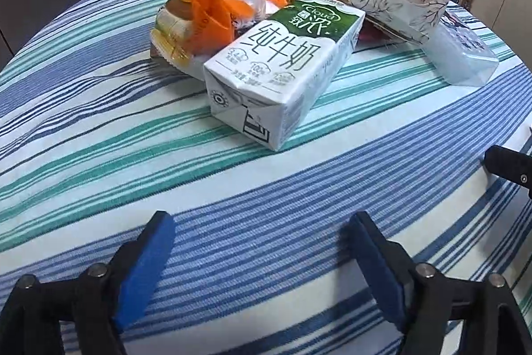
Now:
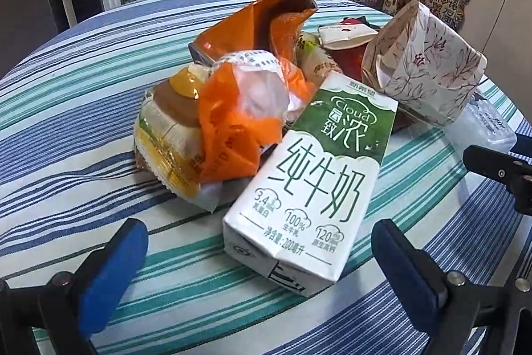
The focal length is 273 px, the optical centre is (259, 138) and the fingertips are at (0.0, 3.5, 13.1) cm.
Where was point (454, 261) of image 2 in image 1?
[426, 149]
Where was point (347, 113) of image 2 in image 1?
[314, 14]
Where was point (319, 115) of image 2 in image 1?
[289, 13]
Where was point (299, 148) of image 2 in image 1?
[268, 29]
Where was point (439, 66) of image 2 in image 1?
out of view
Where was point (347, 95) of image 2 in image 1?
[318, 4]
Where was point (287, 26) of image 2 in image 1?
out of view
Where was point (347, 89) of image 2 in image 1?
[319, 1]
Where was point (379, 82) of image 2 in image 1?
out of view
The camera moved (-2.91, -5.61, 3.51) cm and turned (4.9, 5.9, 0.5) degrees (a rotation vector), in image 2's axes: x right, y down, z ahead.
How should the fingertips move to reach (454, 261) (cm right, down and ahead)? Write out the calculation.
Match in image 1: (426, 149)
Lens distortion: too large to triangulate
Estimated depth ≈ 12.3 cm
Right of the camera ≈ 12.0 cm
Down from the camera ≈ 7.6 cm
Offset = (right, down, depth) − fingertips = (12.0, 7.6, 12.3) − (0.0, 3.5, 13.1) = (12.0, 4.1, -0.8) cm
Between the fingers? no
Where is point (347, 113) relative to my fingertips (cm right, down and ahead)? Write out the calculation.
Match in image 1: (314, 14)
Lens distortion: too large to triangulate
Estimated depth ≈ 13.5 cm
Right of the camera ≈ 4.5 cm
Down from the camera ≈ -1.3 cm
Offset = (right, down, depth) − fingertips = (4.5, -1.3, 13.5) − (0.0, 3.5, 13.1) = (4.5, -4.8, 0.4) cm
Between the fingers? no
